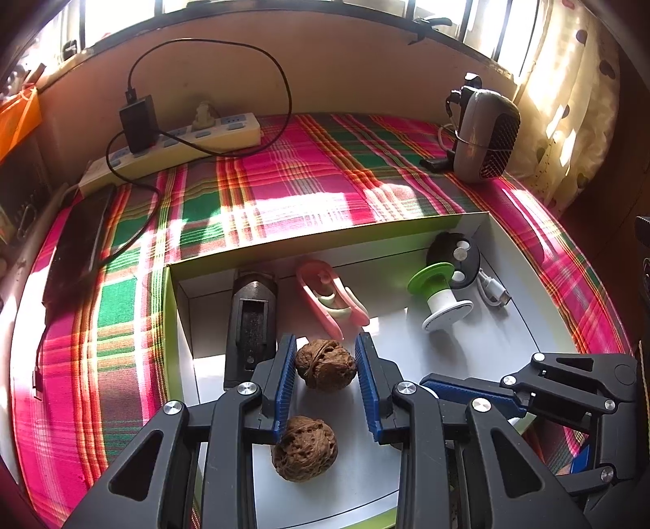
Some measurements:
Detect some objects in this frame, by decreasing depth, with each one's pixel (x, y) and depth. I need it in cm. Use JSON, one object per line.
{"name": "white power strip", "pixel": [241, 131], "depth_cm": 25.0}
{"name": "gray portable speaker", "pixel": [487, 134], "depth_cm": 21.0}
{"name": "white USB cable", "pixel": [492, 292], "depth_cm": 15.8}
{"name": "black round disc", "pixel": [458, 250], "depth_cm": 15.7}
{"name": "green and white knob", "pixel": [431, 282], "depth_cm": 14.2}
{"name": "pink plastic clip", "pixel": [323, 290], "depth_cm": 14.1}

